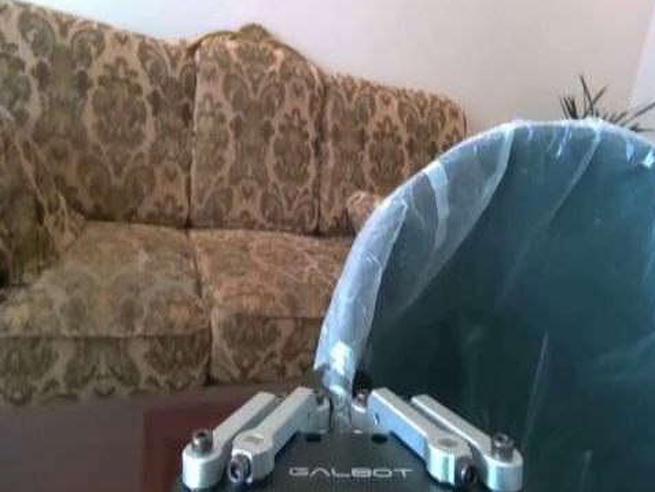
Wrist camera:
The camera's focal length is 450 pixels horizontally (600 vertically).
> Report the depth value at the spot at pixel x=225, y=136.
66.6 in
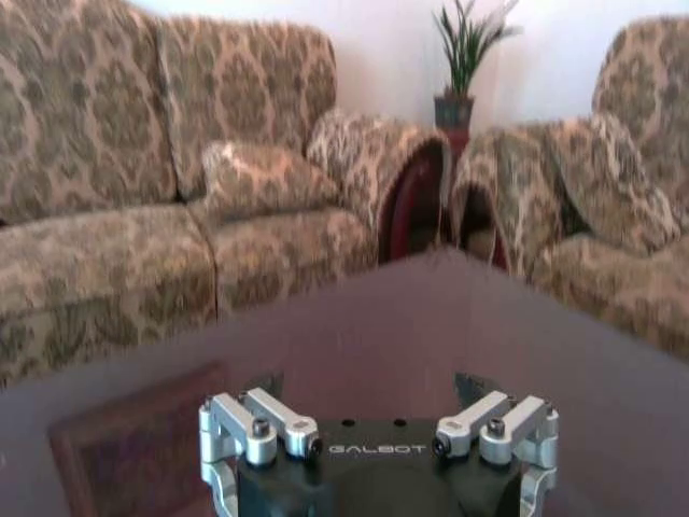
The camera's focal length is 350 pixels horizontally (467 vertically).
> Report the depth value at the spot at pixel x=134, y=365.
19.5 in
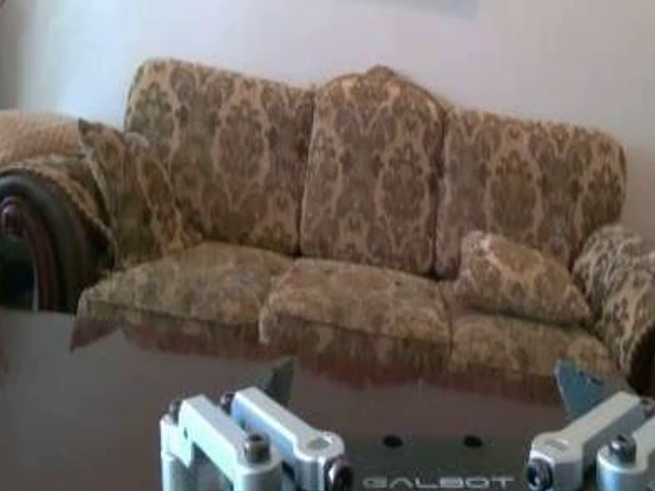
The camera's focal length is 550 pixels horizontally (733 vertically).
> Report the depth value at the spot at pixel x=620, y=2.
87.5 in
